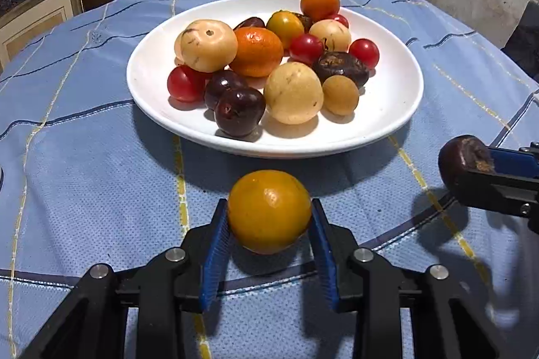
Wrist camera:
Query: Set the gripper width for the yellow tomato at pixel (268, 202): how wide is it (mm)?
Result: 35 millimeters
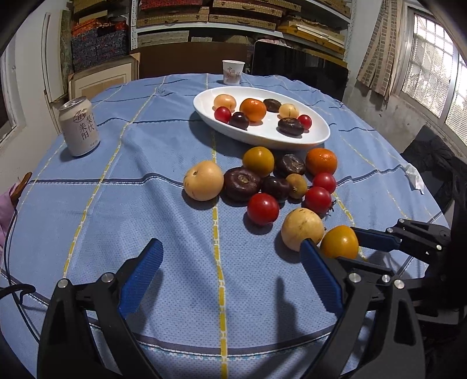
Query: Set the gripper width for the red tomato at pixel (263, 207): how wide is it (mm)?
Result: 29 millimeters
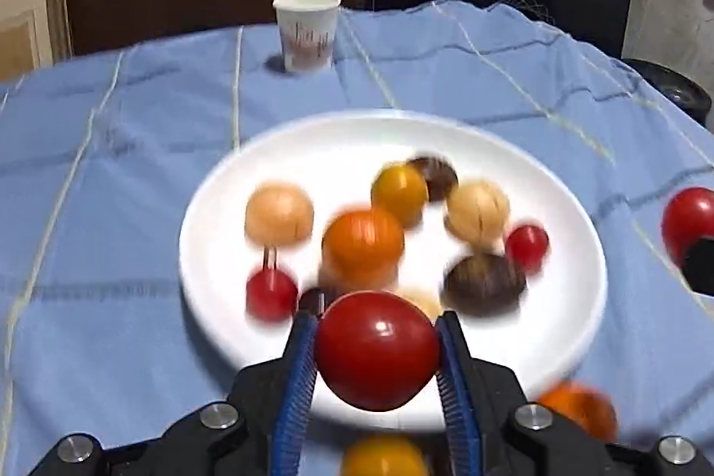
Query: Set the gripper width for the pale round fruit at pixel (279, 210): how wide is it (mm)?
Result: 43 millimeters
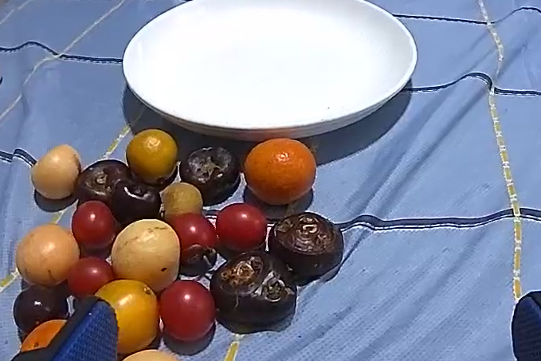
Query: Set the gripper width for the orange fruit at pixel (276, 166): how wide is it (mm)?
Result: 44 millimeters
